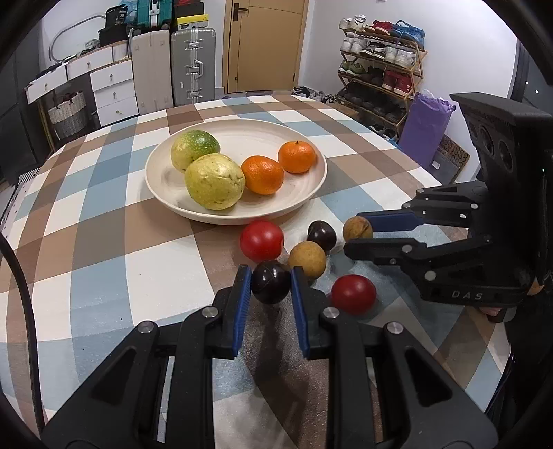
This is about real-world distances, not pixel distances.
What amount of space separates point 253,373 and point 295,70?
3.195m

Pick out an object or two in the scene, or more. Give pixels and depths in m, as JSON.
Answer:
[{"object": "green fruit", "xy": [194, 149], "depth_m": 0.229}, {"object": "tan fruit", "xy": [307, 259], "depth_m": 0.165}, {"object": "yellow fruit", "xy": [214, 181], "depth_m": 0.192}, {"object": "dark purple fruit", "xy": [270, 282], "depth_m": 0.121}, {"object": "checked cloth", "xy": [104, 263], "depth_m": 0.169}, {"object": "shoe rack", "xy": [377, 69], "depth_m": 1.434}]

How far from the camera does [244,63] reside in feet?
6.939

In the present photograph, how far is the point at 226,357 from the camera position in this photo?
0.067 metres

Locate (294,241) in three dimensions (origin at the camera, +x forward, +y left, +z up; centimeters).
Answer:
(21.6, -2.5, -2.5)

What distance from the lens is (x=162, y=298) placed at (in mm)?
159

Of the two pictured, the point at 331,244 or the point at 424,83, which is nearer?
the point at 331,244

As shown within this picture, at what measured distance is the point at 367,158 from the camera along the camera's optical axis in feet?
1.207

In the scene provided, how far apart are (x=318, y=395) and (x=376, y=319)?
0.083m

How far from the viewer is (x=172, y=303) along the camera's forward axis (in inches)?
6.18

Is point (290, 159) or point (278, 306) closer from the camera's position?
point (278, 306)

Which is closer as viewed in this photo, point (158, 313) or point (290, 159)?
point (158, 313)

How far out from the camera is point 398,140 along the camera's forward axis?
5.158 ft

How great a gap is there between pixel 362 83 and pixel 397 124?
51.3 cm

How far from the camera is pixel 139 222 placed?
0.695ft

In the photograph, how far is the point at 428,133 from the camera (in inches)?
47.69

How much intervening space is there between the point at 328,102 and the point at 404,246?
2.352m

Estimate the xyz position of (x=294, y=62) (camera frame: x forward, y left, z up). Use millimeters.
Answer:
(2338, -330, 2123)
